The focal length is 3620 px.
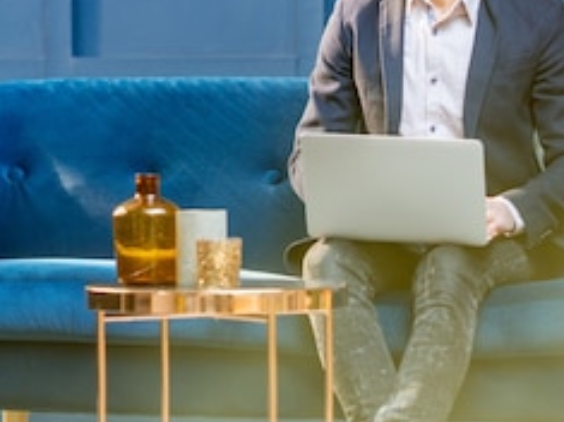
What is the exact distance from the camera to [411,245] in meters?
6.03

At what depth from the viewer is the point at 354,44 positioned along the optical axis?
6.31m

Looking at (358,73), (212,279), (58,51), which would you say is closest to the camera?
(212,279)

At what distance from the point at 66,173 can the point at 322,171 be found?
136cm

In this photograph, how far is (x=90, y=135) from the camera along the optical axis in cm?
708

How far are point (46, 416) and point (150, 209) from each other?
308 centimetres

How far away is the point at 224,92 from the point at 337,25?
0.74 m

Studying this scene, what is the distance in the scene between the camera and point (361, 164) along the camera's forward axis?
5.74 meters

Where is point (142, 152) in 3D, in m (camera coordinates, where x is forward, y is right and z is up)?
(7.05, -0.27, 0.11)

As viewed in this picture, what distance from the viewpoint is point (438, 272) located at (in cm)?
575

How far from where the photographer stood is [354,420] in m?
5.69

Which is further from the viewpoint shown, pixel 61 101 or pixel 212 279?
pixel 61 101

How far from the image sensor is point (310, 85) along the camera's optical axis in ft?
21.3

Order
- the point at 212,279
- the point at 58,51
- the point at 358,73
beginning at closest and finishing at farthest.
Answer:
1. the point at 212,279
2. the point at 358,73
3. the point at 58,51

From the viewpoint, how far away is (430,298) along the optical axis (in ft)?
18.8

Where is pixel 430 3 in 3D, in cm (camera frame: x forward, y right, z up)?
(631, 26, 36)

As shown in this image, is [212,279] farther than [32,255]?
No

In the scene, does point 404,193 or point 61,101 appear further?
point 61,101

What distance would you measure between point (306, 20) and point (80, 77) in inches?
22.8

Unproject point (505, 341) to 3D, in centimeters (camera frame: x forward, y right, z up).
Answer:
(589, 36, -21)

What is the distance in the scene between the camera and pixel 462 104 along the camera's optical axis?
6218mm

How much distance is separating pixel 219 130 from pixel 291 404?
104 centimetres

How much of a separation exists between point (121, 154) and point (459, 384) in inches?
58.9
